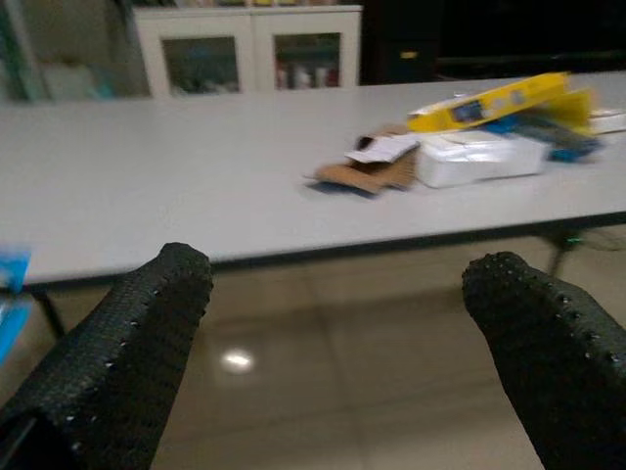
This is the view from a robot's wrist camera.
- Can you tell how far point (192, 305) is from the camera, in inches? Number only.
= 3.5
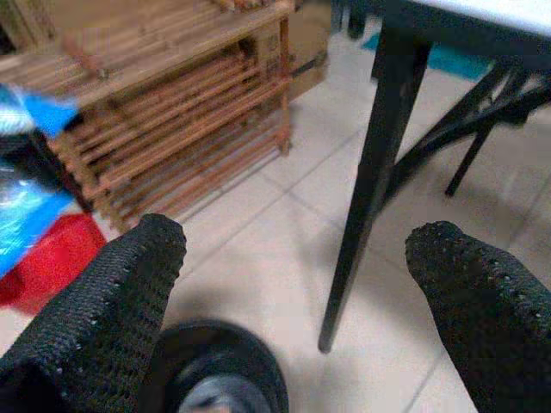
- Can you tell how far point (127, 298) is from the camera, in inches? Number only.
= 2.7
